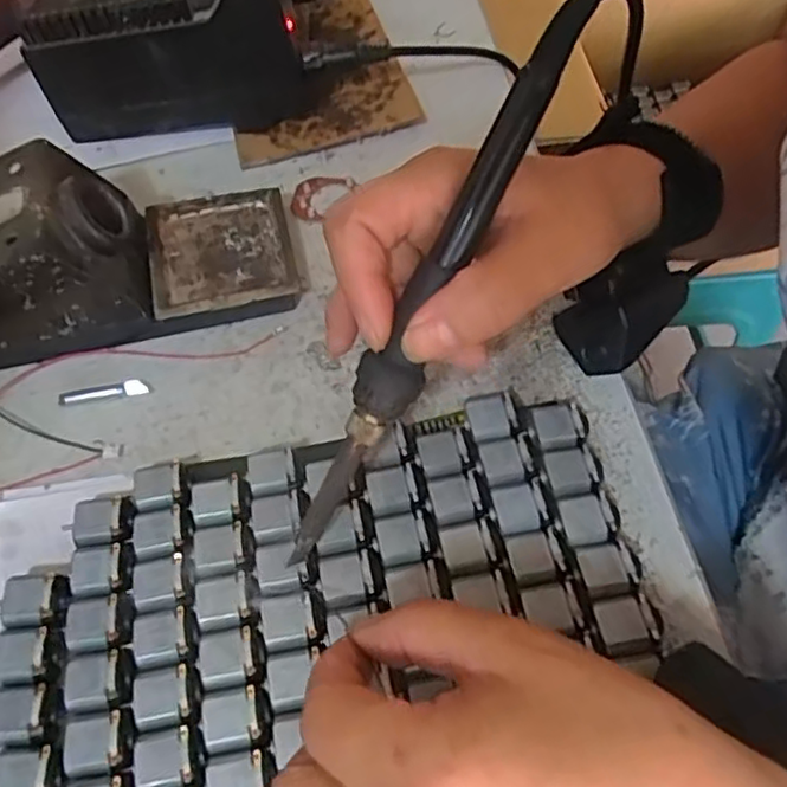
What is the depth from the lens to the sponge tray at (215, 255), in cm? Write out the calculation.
Edges: (149, 265), (296, 248)
Actual size parallel to the image plane: about 7.3 cm
Apparent size = sqrt((296 - 149)^2 + (265 - 248)^2) = 148 px
Focal length: about 750 px
Distance from the camera = focal length * actual size / apparent size = 750 * 7.3 / 148 = 37.0 cm
